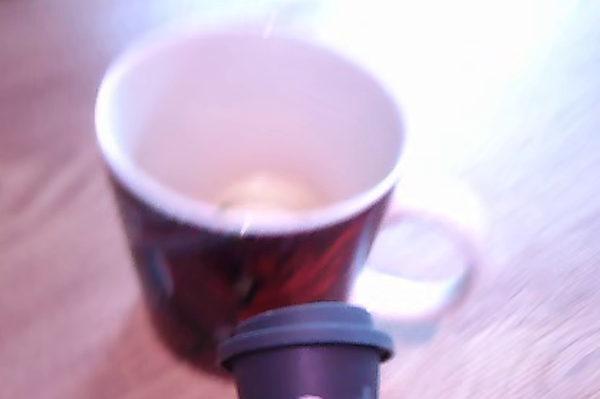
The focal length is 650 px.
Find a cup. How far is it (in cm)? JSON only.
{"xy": [251, 144], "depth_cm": 21.8}
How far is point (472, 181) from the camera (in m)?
0.281
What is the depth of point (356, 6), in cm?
36.2
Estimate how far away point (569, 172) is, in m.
0.291
